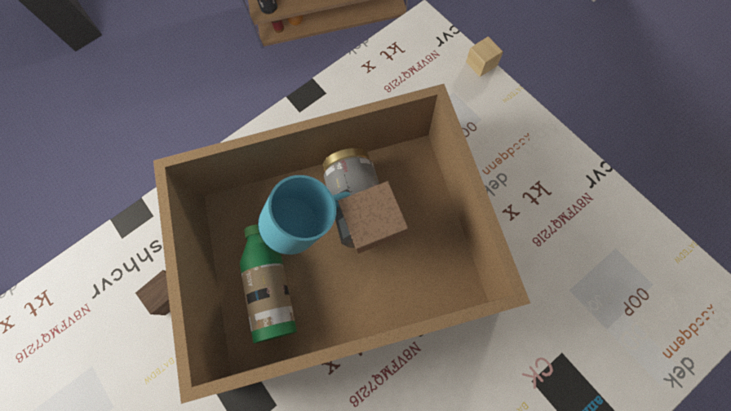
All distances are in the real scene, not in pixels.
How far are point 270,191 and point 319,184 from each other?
174mm

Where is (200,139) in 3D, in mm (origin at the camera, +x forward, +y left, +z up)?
(1675, 706, 281)

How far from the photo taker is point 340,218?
1.761 ft

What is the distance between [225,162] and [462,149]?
0.321 metres

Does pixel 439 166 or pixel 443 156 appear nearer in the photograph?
pixel 443 156

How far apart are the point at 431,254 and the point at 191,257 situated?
334mm

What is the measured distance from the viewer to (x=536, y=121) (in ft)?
2.092

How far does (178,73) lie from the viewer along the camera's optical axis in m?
1.783

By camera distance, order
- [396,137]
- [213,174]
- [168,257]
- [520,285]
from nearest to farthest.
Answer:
[520,285] < [168,257] < [213,174] < [396,137]

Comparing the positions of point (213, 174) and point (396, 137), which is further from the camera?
point (396, 137)

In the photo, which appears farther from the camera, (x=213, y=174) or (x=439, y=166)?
(x=439, y=166)

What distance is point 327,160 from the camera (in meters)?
0.565

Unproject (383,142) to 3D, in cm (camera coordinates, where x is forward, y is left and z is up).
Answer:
(61.6, -2.8, 9.9)

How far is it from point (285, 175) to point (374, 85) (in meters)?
0.219

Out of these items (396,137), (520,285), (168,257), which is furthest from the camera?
(396,137)

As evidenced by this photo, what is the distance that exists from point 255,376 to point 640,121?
5.862ft

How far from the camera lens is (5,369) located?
561 millimetres

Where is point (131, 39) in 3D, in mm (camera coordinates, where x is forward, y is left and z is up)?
(1855, 1106, 785)

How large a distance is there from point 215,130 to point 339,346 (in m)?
1.472

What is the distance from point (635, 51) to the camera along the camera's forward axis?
5.581 ft

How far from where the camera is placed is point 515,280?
0.447 meters

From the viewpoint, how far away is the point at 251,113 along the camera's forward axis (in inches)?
66.99

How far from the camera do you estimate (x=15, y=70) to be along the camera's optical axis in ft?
6.015
